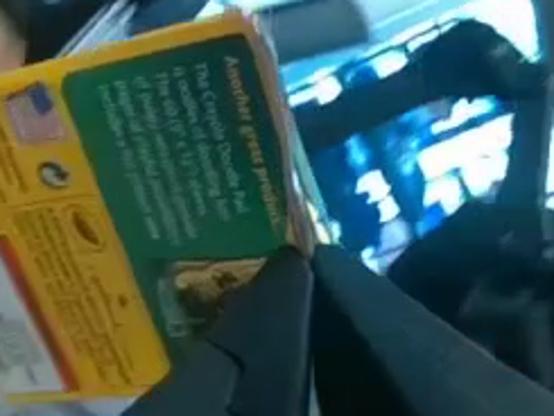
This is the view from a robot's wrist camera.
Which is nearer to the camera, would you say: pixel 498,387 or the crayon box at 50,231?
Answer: Pixel 498,387.
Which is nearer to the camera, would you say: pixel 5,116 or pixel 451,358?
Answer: Pixel 451,358.
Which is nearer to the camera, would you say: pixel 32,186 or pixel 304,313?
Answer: Pixel 304,313.
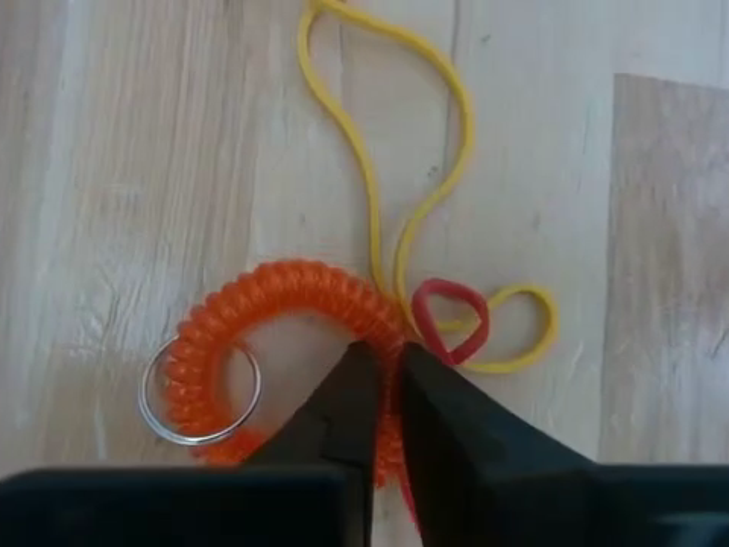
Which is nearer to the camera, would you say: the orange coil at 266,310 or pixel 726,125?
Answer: The orange coil at 266,310.
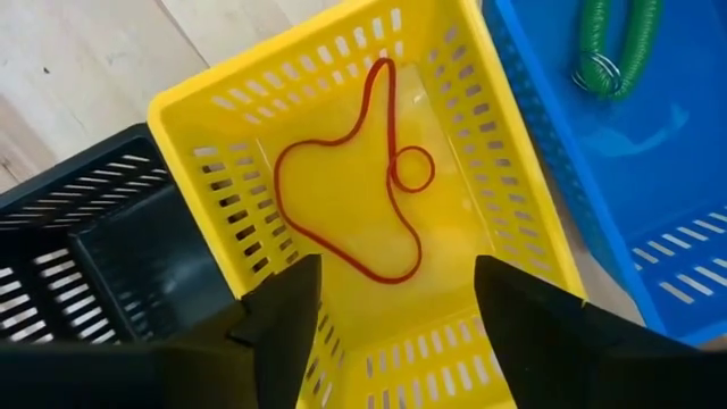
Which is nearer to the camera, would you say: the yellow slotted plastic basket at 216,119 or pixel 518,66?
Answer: Pixel 518,66.
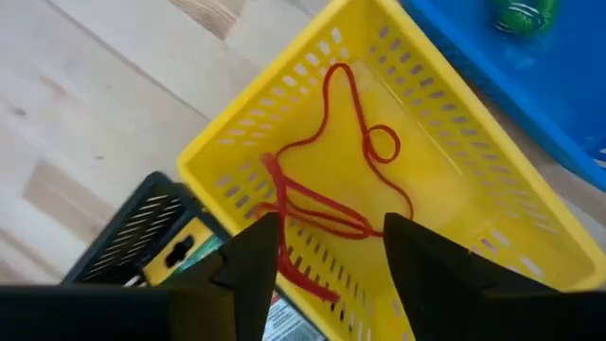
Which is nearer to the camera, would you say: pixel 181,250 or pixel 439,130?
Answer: Pixel 439,130.
